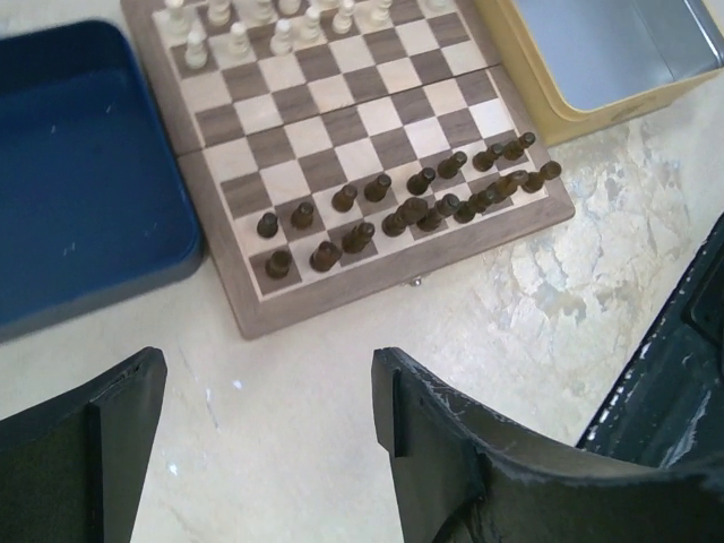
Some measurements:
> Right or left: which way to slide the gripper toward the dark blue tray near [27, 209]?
Left
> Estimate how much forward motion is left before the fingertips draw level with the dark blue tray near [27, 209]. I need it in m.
0.193 m
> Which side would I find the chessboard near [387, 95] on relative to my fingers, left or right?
Right
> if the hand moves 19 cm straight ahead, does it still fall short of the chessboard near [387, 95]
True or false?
True
